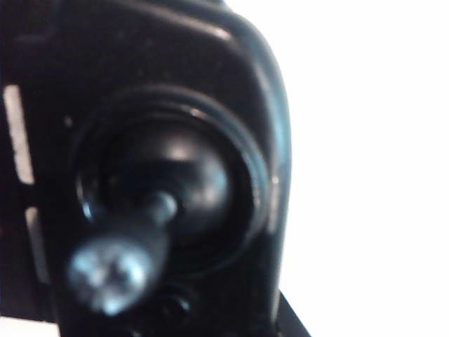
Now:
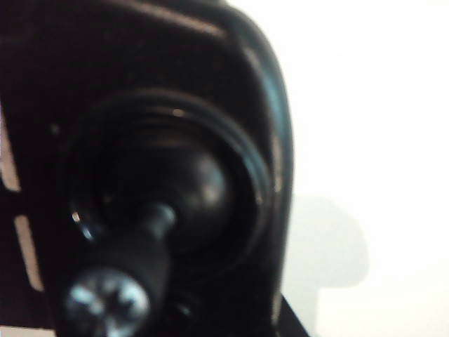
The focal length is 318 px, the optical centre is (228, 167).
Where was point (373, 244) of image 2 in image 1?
out of view
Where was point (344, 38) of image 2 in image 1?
out of view
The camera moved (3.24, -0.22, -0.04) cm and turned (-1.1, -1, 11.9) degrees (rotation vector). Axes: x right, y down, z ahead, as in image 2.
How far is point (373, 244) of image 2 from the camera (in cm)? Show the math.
Same point in image 1: out of view, so can't triangulate
Depth by eye: about 9.7 cm
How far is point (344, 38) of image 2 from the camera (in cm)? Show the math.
Same point in image 1: out of view, so can't triangulate
Depth by eye: about 7.4 cm
